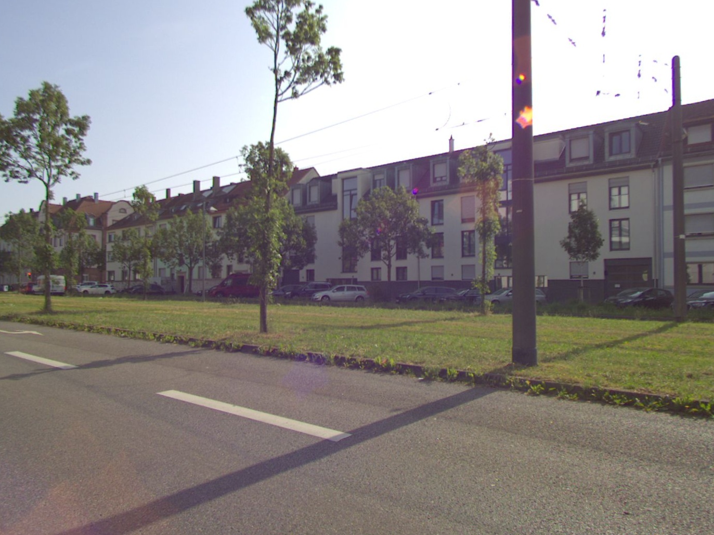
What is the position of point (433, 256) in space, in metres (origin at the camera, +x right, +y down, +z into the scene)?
(6.72, -0.90, 45.98)

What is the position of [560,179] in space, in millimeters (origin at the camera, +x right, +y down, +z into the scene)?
(14881, -6291, 38808)

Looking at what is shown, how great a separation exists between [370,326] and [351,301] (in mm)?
23305

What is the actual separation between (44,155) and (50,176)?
1.81m

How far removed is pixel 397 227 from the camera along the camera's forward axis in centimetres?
3569

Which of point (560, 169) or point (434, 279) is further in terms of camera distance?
point (434, 279)

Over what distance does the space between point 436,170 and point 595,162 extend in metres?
13.1

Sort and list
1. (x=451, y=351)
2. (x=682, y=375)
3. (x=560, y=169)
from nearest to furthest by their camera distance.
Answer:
(x=682, y=375) < (x=451, y=351) < (x=560, y=169)

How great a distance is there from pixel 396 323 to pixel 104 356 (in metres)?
9.48

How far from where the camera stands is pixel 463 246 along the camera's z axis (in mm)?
44215

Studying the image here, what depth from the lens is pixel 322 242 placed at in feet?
177

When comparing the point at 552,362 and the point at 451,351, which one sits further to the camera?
the point at 451,351

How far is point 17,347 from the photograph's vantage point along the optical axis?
11.5 m

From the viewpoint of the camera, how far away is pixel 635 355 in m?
9.21

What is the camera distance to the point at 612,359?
8552 millimetres

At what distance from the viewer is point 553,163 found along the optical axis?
40707 mm

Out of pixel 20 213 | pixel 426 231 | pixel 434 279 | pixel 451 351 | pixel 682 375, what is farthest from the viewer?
pixel 20 213

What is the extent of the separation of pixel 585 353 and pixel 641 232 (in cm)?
3081

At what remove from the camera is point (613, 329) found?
15257mm

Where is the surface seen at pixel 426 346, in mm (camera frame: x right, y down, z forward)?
(1315, 1466, 9967)

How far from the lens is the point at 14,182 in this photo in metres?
18.5

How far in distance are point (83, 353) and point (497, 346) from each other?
8397 mm

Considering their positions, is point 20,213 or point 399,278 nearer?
point 399,278
